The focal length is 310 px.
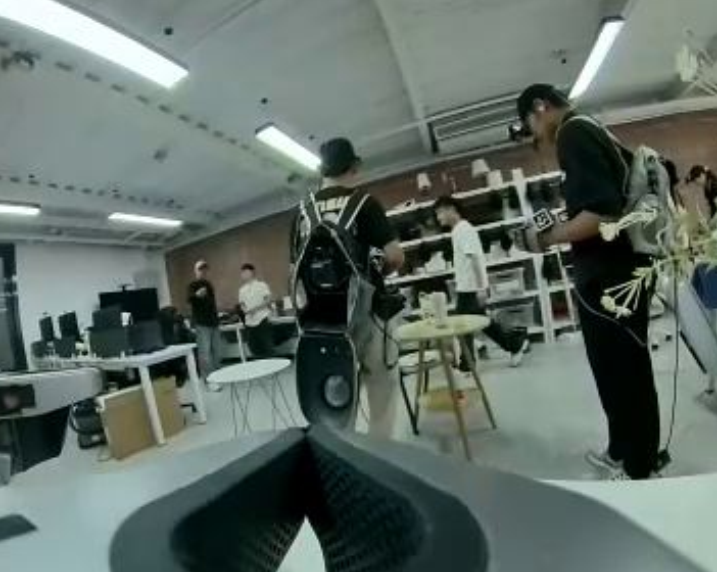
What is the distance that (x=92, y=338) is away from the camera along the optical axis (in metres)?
2.269

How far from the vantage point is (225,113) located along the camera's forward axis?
255.9cm

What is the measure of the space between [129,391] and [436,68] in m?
3.926

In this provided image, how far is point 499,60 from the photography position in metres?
2.550

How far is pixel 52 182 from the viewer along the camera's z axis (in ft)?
8.218

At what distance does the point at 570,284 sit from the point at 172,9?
14.256ft

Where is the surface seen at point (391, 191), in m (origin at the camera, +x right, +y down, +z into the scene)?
(0.480, -1.335, 4.293)

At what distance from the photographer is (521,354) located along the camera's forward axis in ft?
9.914

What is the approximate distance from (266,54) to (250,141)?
54.64 inches

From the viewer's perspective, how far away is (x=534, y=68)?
2722mm

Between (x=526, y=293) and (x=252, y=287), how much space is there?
343.3 cm

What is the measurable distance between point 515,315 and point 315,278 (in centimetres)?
299.5

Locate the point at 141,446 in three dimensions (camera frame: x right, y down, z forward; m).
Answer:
(-1.710, 1.339, 1.980)

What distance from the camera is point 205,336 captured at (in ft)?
11.816

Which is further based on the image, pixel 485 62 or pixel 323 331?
pixel 485 62

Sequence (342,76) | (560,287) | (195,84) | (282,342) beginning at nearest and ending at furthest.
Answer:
(195,84) < (342,76) < (560,287) < (282,342)

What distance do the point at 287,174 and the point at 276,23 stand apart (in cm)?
239.9

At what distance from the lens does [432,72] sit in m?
2.650

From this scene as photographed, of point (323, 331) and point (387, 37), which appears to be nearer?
point (323, 331)

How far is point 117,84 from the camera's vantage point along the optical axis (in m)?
1.684

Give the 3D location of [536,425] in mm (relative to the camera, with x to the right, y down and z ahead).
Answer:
(1133, 868, 1775)

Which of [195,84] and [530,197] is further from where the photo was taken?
[530,197]

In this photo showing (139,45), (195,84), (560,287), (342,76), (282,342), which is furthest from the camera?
(282,342)
